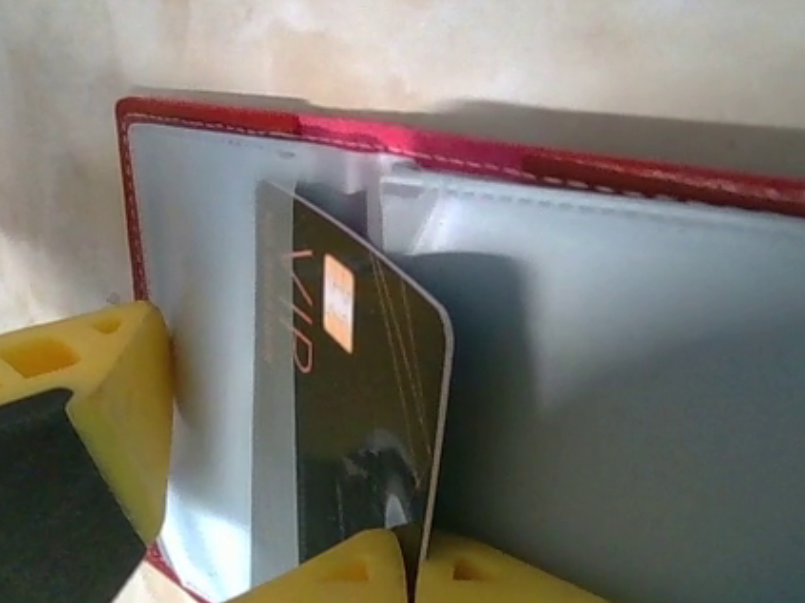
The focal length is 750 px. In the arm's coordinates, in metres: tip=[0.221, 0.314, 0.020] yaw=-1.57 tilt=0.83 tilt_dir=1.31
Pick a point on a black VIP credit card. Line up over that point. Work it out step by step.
Black VIP credit card: at (353, 368)
Going straight down, the gripper lands at: (453, 549)
Offset right in the picture: about -0.015 m
Offset up in the picture: about 0.022 m
Picture right, in the arm's axes = (cos(yaw), sin(yaw)) = (cos(-1.57), sin(-1.57)) = (0.001, -1.000)
Picture up, in the arm's axes = (-sin(yaw), cos(yaw)) = (1.000, 0.001)
Move = offset right * picture right + offset up * picture up = -0.015 * (0.001, -1.000) + 0.022 * (1.000, 0.001) = (0.022, 0.015) m
Goal = tip + move = (0.221, 0.314) + (0.022, 0.015) = (0.243, 0.329) m
Distance to move = sqrt(0.022^2 + 0.015^2) = 0.027 m
Lined up to begin with (within 0.02 m)? 0.027 >= 0.02, so no
